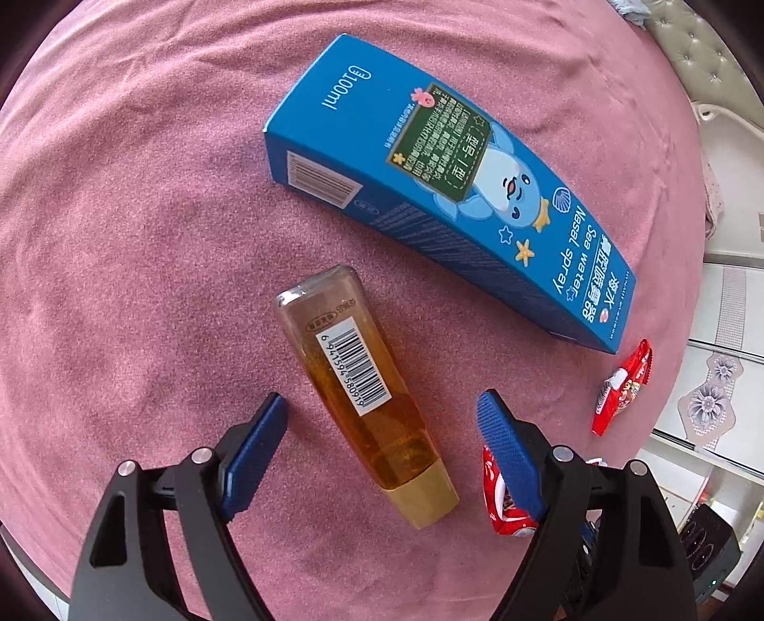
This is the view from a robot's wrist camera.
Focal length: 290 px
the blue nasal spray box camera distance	75 mm
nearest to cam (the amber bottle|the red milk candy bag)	the amber bottle
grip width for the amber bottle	27 mm
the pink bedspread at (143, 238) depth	84 mm
